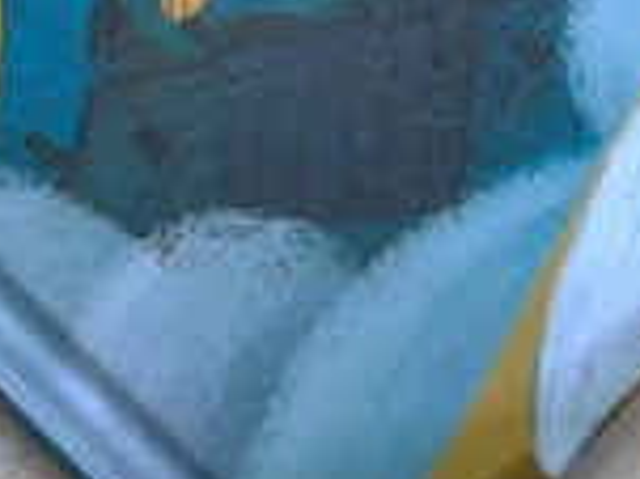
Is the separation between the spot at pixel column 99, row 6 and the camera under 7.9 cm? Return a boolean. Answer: False
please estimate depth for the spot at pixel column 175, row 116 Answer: About 9.7 cm
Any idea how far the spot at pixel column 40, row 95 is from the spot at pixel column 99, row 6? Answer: About 1.2 cm
